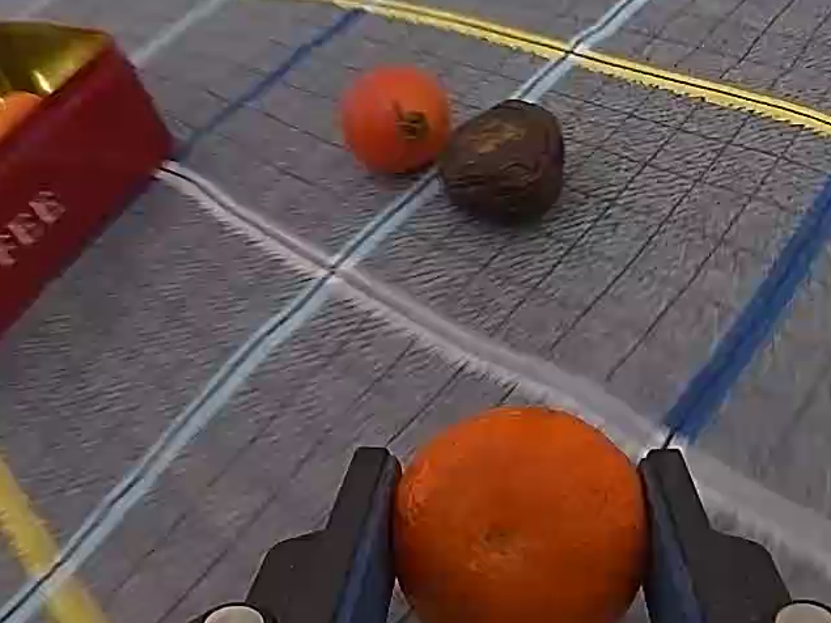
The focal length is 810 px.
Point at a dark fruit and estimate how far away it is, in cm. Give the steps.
Position in the image: (503, 165)
Opposite edges: (440, 160), (563, 160)
Span in pixels = 563 − 440 = 123 px
Real span ≈ 3.2 cm
Distance = focal length × real span / span in pixels = 810 × 3.2 / 123 = 21.1 cm
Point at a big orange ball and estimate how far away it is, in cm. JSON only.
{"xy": [517, 525], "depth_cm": 10.3}
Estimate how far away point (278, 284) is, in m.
0.216
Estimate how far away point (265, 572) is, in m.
0.089
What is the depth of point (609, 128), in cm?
23.2
